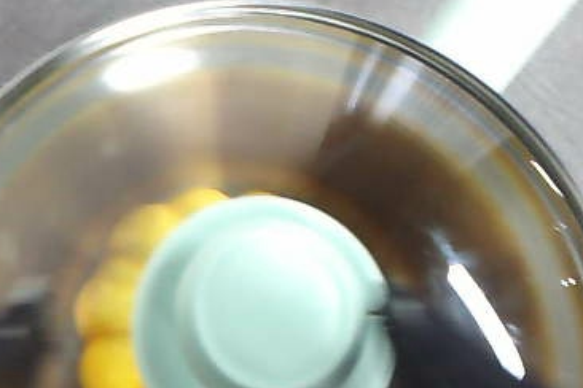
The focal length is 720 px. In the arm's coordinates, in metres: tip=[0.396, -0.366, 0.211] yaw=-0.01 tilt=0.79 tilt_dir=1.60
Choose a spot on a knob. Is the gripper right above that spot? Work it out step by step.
Knob: at (266, 328)
Where the gripper would land: (221, 311)
Error right in the picture ≈ 0.008 m
Error up in the picture ≈ -0.004 m
Picture right, in the arm's axes = (cos(yaw), sin(yaw)) = (cos(-0.01), sin(-0.01)) = (1.000, -0.010)
Picture up, in the arm's axes = (-sin(yaw), cos(yaw)) = (0.010, 1.000)
Move = error right · picture right + error up · picture up = 0.008 · (1.000, -0.010) + (-0.004) · (0.010, 1.000) = (0.008, -0.004) m
New position = tip + move = (0.396, -0.366) + (0.008, -0.004) = (0.404, -0.370) m
Distance to move = √(0.008² + (-0.004)²) = 0.009 m
Lined up (within 0.02 m)? 0.009 < 0.02, so yes
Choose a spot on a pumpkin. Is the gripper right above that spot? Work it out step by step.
Pumpkin: at (110, 368)
Where the gripper would land: (221, 311)
Error right in the picture ≈ -0.025 m
Error up in the picture ≈ -0.004 m
Picture right, in the arm's axes = (cos(yaw), sin(yaw)) = (cos(-0.01), sin(-0.01)) = (1.000, -0.010)
Picture up, in the arm's axes = (-sin(yaw), cos(yaw)) = (0.010, 1.000)
Move = error right · picture right + error up · picture up = -0.025 · (1.000, -0.010) + (-0.004) · (0.010, 1.000) = (-0.025, -0.004) m
New position = tip + move = (0.396, -0.366) + (-0.025, -0.004) = (0.371, -0.370) m
Distance to move = √((-0.025)² + (-0.004)²) = 0.025 m
Lined up (within 0.02 m)? 0.025 ≥ 0.02, so no
